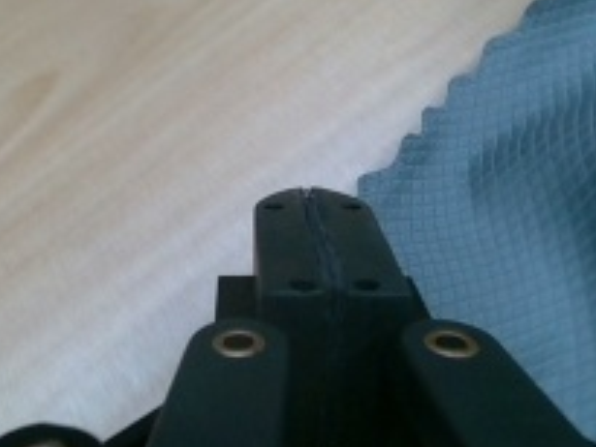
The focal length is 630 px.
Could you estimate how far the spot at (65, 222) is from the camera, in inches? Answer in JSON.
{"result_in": 6.3}
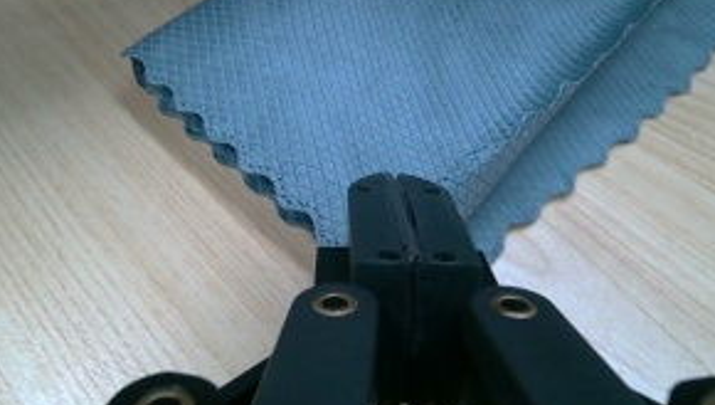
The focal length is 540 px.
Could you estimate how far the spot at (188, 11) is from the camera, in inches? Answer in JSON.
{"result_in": 6.3}
